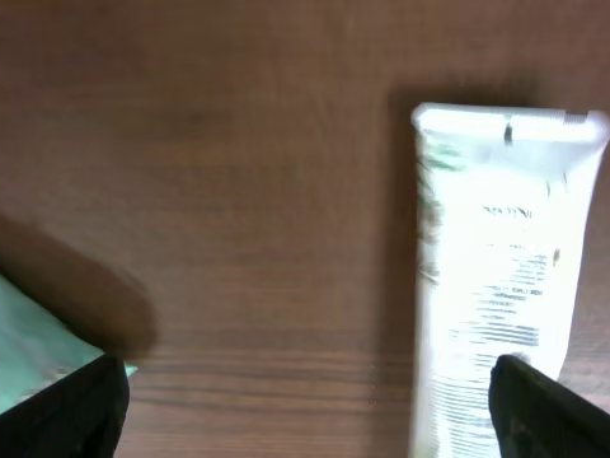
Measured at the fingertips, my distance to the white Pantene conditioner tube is 13.3 cm.
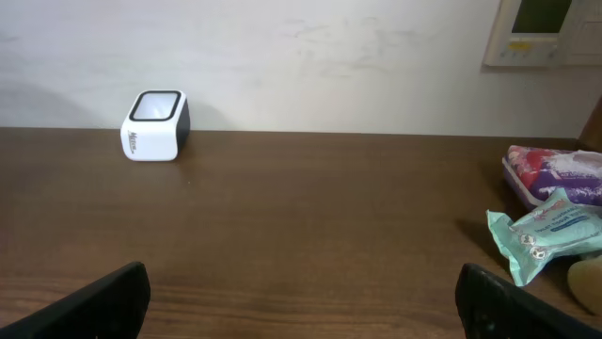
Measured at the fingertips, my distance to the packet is 33.5 cm.
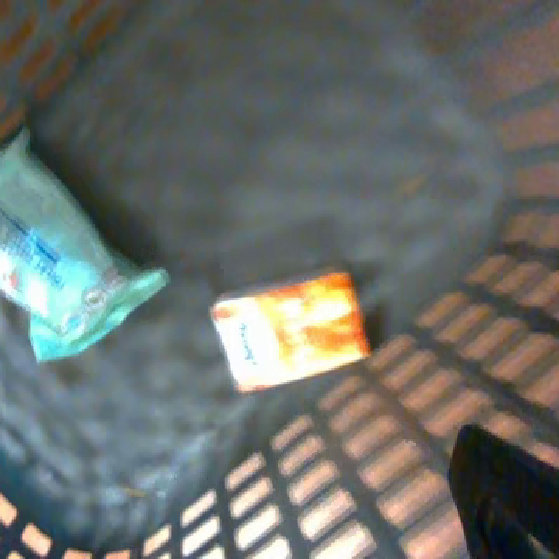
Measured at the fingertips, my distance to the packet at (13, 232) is 19.9 cm.
